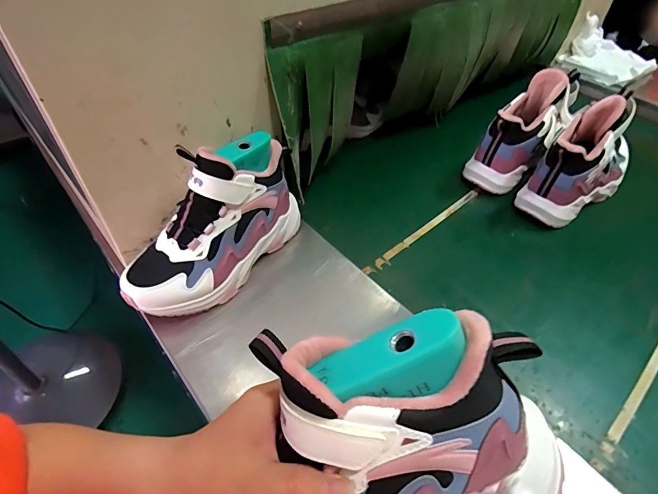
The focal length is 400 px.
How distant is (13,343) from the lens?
3.482 feet

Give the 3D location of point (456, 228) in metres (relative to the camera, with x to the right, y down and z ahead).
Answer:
(0.191, -0.028, 0.600)

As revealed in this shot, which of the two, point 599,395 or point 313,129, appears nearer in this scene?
point 599,395

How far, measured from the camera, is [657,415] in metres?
0.412

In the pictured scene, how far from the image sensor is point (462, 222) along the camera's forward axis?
610mm

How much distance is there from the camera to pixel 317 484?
0.684 feet

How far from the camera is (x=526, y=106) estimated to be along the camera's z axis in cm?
64.0

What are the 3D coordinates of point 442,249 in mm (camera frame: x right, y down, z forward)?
(161, 4, 570)

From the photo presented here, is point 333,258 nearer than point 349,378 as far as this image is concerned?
No

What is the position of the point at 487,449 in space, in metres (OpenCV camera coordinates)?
(0.083, 0.106, 0.208)

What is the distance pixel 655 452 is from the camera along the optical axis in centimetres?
38.9

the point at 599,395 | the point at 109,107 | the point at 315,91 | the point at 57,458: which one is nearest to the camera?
the point at 57,458

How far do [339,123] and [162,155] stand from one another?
0.269 metres

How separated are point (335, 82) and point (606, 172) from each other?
44.2cm

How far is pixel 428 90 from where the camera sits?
2.303ft

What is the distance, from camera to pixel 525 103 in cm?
63.6

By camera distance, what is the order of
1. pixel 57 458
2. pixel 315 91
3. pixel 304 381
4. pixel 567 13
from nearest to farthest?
pixel 304 381 → pixel 57 458 → pixel 315 91 → pixel 567 13

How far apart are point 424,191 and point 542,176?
0.170 metres

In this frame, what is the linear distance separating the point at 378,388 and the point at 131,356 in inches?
52.32

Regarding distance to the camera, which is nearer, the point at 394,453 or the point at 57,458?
the point at 394,453

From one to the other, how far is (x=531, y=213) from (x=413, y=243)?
0.194 meters

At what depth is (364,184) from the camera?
0.659 metres

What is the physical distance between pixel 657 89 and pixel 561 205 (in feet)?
2.007
